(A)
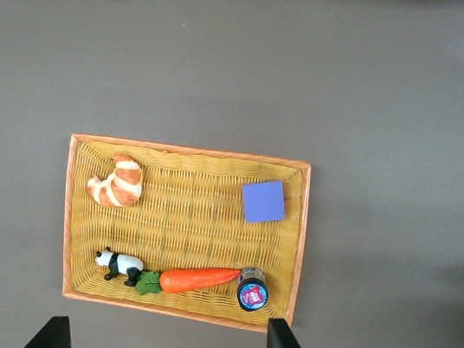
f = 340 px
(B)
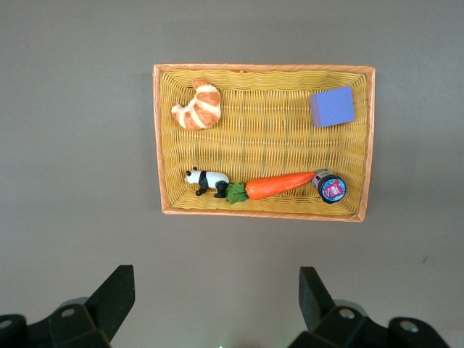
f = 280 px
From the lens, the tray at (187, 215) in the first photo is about 60.5cm away.
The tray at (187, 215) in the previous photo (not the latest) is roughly 27.8cm across.
